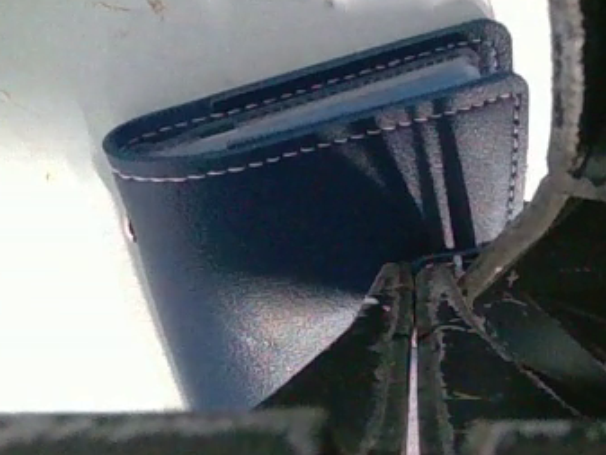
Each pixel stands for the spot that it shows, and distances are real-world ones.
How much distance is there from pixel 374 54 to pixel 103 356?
0.256ft

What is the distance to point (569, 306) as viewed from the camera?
0.376 feet

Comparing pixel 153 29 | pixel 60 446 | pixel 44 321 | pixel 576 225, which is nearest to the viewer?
pixel 60 446

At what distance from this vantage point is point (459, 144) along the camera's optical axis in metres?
0.142

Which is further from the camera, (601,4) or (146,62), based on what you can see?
(146,62)

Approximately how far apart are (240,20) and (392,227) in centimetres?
4.7

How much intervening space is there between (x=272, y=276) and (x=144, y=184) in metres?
0.029

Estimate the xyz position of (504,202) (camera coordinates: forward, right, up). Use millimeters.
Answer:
(153, 41, 5)

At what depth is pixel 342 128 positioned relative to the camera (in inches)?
5.31

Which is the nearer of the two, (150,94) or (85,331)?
(150,94)

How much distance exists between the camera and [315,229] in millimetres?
143

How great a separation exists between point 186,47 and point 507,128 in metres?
0.061

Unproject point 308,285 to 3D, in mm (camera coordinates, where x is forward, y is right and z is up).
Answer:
(148, 2, -11)

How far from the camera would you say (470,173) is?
0.146 meters

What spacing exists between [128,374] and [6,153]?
0.053 metres

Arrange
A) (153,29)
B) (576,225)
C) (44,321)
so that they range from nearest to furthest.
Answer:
(576,225) < (153,29) < (44,321)

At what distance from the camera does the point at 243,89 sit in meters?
0.137

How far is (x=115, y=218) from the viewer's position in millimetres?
144

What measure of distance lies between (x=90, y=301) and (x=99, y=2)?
0.056 m

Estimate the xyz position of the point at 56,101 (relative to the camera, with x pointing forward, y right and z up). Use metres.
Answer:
(0.130, -0.039, 0.020)

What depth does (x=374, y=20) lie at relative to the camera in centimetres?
13.8

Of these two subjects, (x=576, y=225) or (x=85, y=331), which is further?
(x=85, y=331)

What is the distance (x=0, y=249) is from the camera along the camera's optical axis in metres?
0.140
